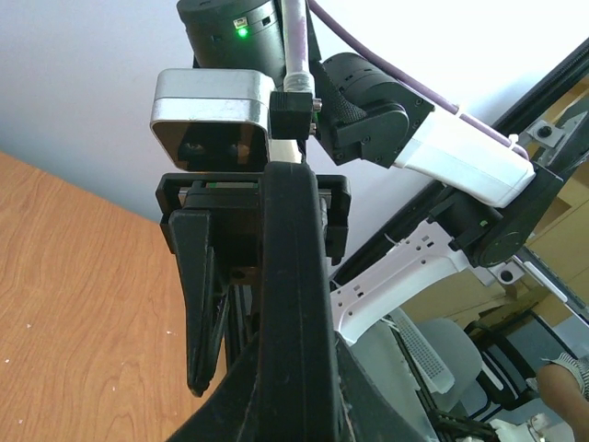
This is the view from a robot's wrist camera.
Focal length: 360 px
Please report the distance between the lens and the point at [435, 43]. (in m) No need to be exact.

0.60 m

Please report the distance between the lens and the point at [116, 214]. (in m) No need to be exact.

0.60 m

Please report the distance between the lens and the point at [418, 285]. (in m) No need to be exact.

0.44 m

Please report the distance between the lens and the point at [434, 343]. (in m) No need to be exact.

1.48 m

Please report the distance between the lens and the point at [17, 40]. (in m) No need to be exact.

0.49 m

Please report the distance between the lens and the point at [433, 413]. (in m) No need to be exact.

0.82 m

